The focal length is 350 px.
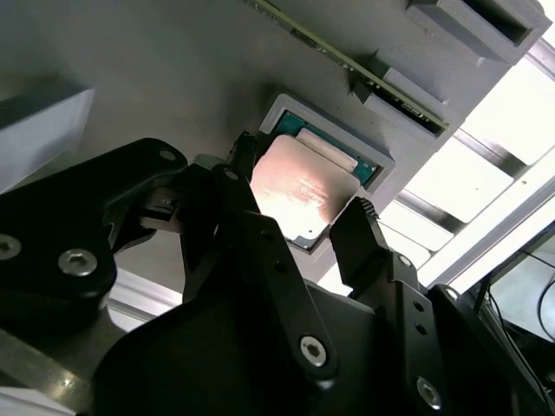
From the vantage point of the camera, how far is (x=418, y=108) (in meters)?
0.118

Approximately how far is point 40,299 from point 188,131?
4.28 inches

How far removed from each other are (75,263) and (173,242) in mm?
126

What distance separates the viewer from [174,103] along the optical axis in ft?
0.479

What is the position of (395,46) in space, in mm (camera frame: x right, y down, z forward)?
(46, -61, 131)

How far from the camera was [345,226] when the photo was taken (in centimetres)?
14.7

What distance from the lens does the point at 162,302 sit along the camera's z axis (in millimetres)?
221

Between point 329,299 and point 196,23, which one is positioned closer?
point 329,299

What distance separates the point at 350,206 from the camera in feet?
0.488

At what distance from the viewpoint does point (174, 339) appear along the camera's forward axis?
0.061m

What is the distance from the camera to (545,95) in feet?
0.479

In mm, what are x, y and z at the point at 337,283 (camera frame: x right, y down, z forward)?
(37, 46, 205)

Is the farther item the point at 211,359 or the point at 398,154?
the point at 398,154

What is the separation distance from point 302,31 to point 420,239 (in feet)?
0.423

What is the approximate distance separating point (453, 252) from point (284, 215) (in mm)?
105

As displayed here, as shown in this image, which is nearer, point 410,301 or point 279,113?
point 410,301

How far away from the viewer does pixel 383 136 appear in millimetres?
150

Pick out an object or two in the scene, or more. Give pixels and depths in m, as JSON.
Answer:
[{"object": "cpu", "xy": [303, 196], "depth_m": 0.151}]
